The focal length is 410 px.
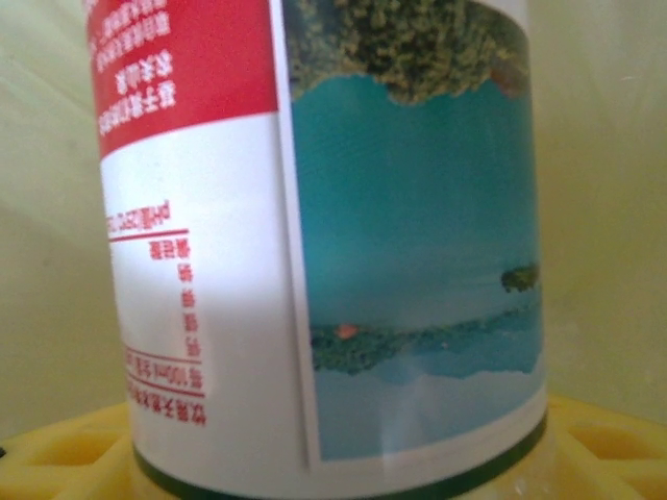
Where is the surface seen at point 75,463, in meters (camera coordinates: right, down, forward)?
(-0.044, 0.036, 0.070)

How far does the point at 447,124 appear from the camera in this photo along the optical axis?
0.054m

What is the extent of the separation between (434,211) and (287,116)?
2.3 cm

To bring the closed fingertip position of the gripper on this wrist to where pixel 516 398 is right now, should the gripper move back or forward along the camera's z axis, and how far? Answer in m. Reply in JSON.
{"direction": "back", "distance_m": 0.029}

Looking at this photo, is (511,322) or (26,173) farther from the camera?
(26,173)

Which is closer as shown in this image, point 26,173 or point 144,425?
point 144,425

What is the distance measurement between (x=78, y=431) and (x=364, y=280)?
5.8cm

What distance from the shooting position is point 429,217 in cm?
5.4

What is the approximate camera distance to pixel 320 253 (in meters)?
0.052

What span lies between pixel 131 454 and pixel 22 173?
11.7cm

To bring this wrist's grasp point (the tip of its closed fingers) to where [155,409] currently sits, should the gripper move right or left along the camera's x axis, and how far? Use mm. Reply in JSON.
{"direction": "left", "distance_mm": 28}

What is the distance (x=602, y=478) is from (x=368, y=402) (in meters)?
0.033

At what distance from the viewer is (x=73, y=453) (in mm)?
70

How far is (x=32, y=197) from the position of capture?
13.7 centimetres

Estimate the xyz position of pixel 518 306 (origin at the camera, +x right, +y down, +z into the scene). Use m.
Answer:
(0.029, 0.008, 0.063)

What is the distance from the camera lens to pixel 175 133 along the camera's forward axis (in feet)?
0.176

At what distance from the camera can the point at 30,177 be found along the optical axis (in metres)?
0.136

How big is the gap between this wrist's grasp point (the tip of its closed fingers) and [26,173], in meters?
0.128

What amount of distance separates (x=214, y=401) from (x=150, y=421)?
0.52 inches

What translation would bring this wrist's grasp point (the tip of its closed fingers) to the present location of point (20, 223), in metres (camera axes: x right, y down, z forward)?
(-0.107, -0.045, 0.043)

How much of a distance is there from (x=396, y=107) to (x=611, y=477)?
0.186 ft

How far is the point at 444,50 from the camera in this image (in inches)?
2.12

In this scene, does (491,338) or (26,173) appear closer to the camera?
(491,338)

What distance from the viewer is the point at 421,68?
53 mm

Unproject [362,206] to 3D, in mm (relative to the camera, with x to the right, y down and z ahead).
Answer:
(4, -6, 52)
